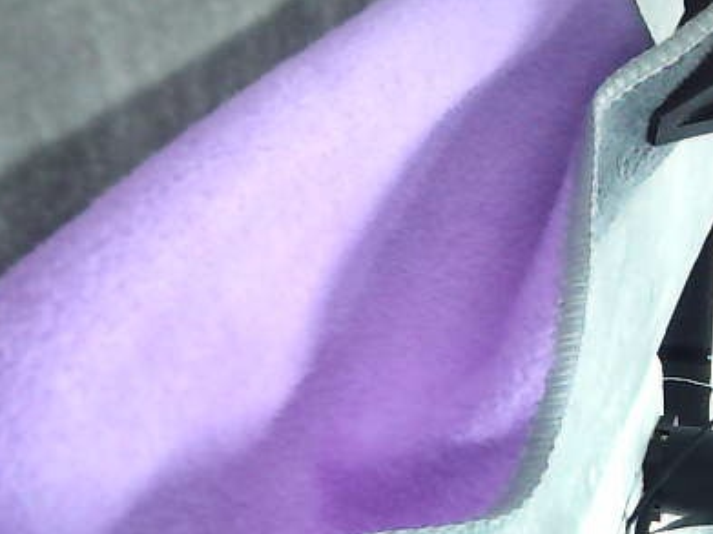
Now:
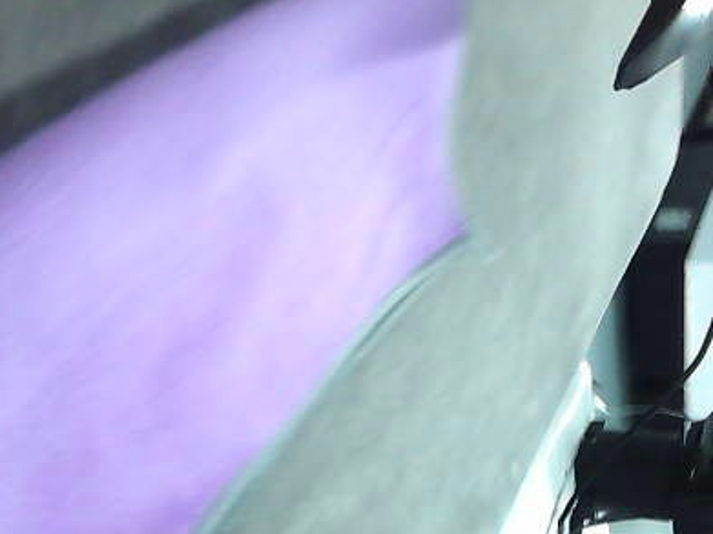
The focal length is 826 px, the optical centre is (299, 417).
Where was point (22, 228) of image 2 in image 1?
[139, 286]
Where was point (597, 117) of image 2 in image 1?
hidden
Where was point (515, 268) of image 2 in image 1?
[602, 262]
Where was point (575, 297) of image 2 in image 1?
[653, 288]
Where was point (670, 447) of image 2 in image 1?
out of view
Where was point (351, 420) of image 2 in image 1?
hidden
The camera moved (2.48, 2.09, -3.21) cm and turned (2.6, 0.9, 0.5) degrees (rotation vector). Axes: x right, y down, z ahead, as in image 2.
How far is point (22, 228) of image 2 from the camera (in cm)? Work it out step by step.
In image 1: (139, 286)
Lens distortion: small
With the camera's turn undone = (139, 286) rotated by (-2.6, -0.9, -0.5) degrees = (126, 325)
Disparity in x = 126 - 22 = 104 px
Pixels from centre = 126 - 299 = -173 px
Depth = (focal length * move right - pixels from centre * move ahead) / disparity = (826 * 2.48 - (-173) * (-3.21)) / 104 = (2048.48 - 555.33) / 104 = 1493.15 / 104 = 14.4 cm
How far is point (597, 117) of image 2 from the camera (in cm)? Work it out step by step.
In image 1: hidden, so can't triangulate
Depth: about 54.0 cm
